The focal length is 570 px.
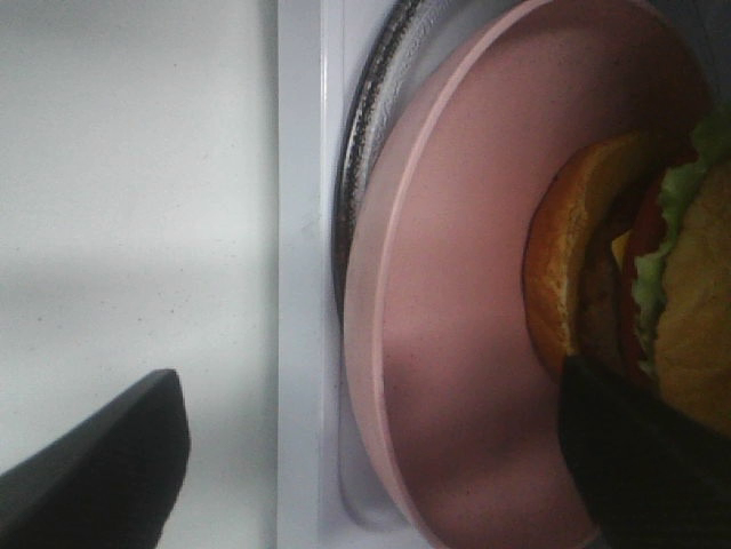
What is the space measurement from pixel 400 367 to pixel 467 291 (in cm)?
3.9

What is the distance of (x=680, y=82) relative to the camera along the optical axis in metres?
0.226

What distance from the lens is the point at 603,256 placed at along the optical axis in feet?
0.636

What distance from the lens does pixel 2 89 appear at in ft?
0.515

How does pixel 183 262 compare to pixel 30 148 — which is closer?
pixel 30 148

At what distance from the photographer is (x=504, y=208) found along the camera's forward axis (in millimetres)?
213

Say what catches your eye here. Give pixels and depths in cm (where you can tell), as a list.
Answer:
- round pink plate [457, 286]: 20.6 cm
- glass turntable [360, 149]
- burger [651, 286]: 17.7 cm

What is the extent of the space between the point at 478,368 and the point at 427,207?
2.68 inches

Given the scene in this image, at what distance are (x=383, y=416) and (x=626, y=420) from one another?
0.069 m

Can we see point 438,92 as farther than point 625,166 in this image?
No

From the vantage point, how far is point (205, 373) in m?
0.201

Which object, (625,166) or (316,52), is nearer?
(316,52)

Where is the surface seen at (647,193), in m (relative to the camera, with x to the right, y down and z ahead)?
(0.092, -0.020, 0.189)

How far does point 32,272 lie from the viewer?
0.166 m

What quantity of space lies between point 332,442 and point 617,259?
0.110m

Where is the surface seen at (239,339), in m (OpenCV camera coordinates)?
(-0.046, 0.031, 0.208)

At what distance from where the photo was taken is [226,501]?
21.1 centimetres

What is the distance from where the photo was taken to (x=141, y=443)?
4.03 inches
